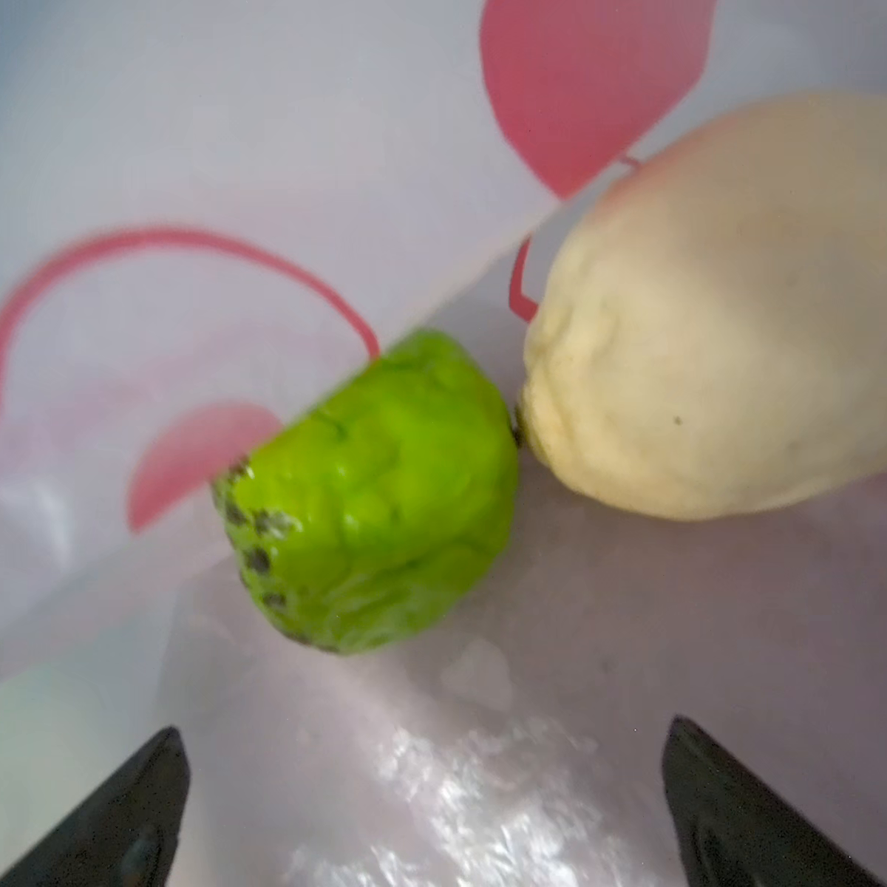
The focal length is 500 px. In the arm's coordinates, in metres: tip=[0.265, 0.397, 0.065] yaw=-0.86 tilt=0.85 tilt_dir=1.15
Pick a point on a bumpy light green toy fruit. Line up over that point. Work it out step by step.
Bumpy light green toy fruit: at (371, 500)
Going straight down, the gripper lands at: (489, 706)
Error right in the image ≈ 0.000 m
Error up in the image ≈ 0.043 m
Image right, in the arm's axes = (cos(yaw), sin(yaw)) = (cos(-0.86), sin(-0.86)) = (0.652, -0.758)
Image up, in the arm's axes = (-sin(yaw), cos(yaw)) = (0.758, 0.652)
Move = error right × image right + error up × image up = 0.000 × (0.652, -0.758) + 0.043 × (0.758, 0.652) = (0.033, 0.028) m
Goal = tip + move = (0.265, 0.397) + (0.033, 0.028) = (0.298, 0.425) m
Length of the move = √(0.033² + 0.028²) = 0.043 m
Already lined up (within 0.02 m)? 0.043 ≥ 0.02, so no
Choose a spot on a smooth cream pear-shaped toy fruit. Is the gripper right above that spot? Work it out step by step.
Smooth cream pear-shaped toy fruit: at (772, 307)
Going straight down, the gripper lands at: (489, 706)
Error right in the image ≈ 0.065 m
Error up in the image ≈ 0.064 m
Image right, in the arm's axes = (cos(yaw), sin(yaw)) = (cos(-0.86), sin(-0.86)) = (0.652, -0.758)
Image up, in the arm's axes = (-sin(yaw), cos(yaw)) = (0.758, 0.652)
Move = error right × image right + error up × image up = 0.065 × (0.652, -0.758) + 0.064 × (0.758, 0.652) = (0.091, -0.008) m
Goal = tip + move = (0.265, 0.397) + (0.091, -0.008) = (0.356, 0.389) m
Length of the move = √(0.091² + (-0.008)²) = 0.091 m
Lined up (within 0.02 m)? 0.091 ≥ 0.02, so no
